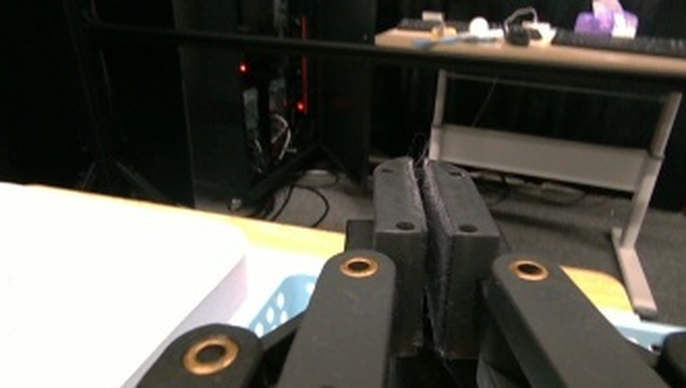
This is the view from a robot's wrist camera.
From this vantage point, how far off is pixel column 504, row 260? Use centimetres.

approx. 7.1 cm

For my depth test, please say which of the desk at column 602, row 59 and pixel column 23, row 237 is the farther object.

the desk at column 602, row 59

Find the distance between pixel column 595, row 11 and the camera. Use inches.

approx. 48.1 in

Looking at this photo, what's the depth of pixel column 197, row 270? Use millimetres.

approx. 400 mm

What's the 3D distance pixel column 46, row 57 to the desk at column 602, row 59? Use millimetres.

approx. 1561 mm

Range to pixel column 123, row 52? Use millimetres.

approx. 1444 mm

